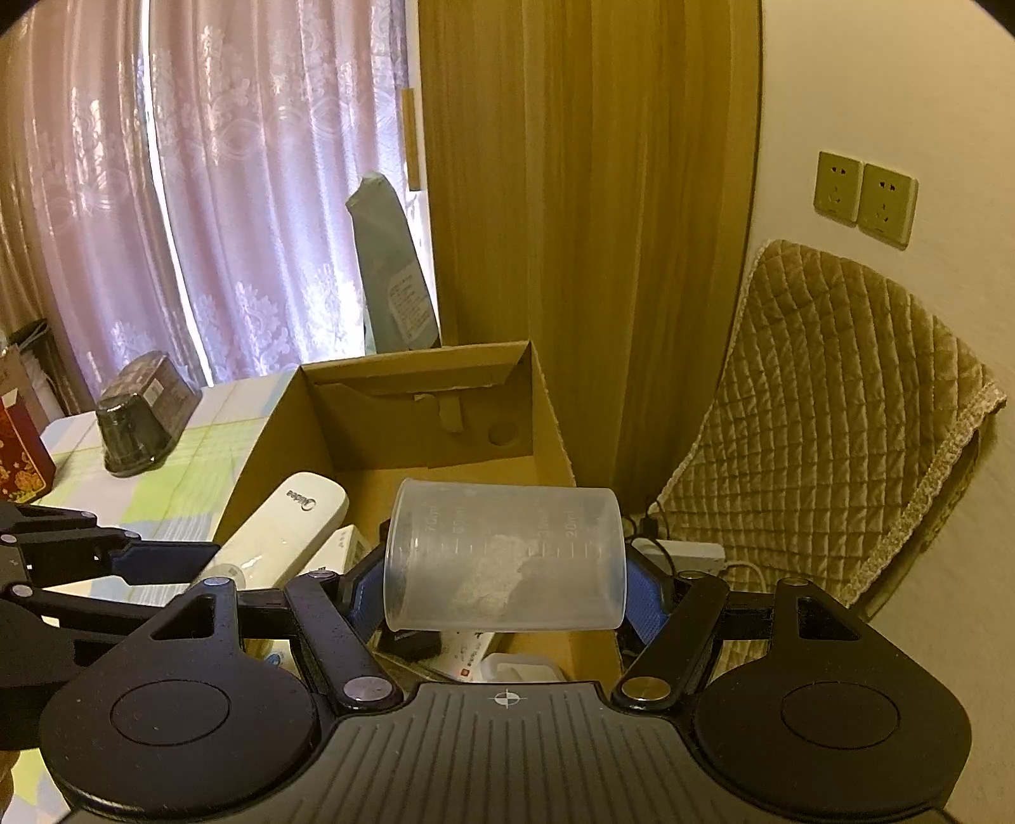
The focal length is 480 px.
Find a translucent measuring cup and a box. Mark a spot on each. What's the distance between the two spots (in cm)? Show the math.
Translucent measuring cup: at (477, 556), depth ≈ 12.0 cm
Box: at (456, 413), depth ≈ 42.8 cm
Offset in the image plane ≈ 6.6 cm
Depth offset = 42.8 - 12.0 = 30.8 cm
Total distance = √(offset in the image plane² + depth offset²) = √(6.6² + 30.8²) = 31.5 cm
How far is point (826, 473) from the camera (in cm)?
48.2
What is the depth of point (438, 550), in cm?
12.0
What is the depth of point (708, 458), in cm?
74.0
